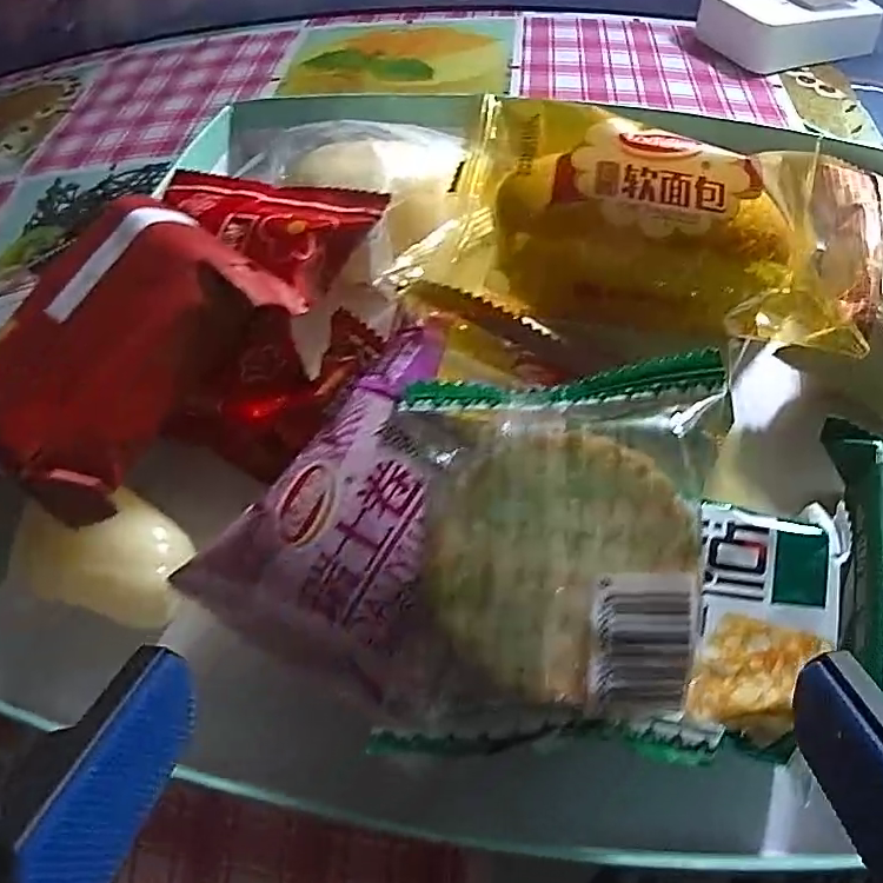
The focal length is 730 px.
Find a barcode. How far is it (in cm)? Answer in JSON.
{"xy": [641, 617], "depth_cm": 12.1}
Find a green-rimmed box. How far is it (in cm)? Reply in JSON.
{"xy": [274, 739], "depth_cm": 15.8}
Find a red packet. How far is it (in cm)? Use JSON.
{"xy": [144, 309], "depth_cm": 13.5}
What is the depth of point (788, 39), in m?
0.30
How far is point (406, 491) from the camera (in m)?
0.15
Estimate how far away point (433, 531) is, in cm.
12.9
